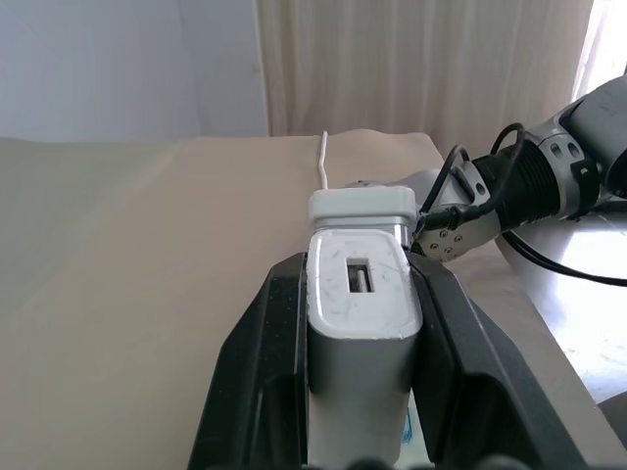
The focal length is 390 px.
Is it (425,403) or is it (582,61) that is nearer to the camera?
(425,403)

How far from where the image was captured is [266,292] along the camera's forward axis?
0.07 metres

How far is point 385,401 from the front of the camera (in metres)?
0.08

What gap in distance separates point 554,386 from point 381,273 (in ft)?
0.67

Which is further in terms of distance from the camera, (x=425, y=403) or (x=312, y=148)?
(x=312, y=148)

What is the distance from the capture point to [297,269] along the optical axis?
0.271 feet

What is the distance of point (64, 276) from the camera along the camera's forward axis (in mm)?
344

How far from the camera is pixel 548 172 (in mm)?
246

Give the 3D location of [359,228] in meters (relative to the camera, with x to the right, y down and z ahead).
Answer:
(0.014, -0.002, 0.119)

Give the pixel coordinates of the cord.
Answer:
(321, 166)

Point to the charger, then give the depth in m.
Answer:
[361,339], 0.068 m

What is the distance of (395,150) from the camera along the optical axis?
599 millimetres

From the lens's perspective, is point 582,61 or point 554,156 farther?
point 582,61

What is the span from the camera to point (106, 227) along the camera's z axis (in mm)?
421

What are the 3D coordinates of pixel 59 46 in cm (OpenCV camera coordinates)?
(-58.1, -43.3, 87.5)

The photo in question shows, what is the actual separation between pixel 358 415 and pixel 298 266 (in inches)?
1.31

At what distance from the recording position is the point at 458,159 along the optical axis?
26.2 centimetres

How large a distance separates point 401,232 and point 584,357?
119.4 cm

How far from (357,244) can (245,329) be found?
0.04m
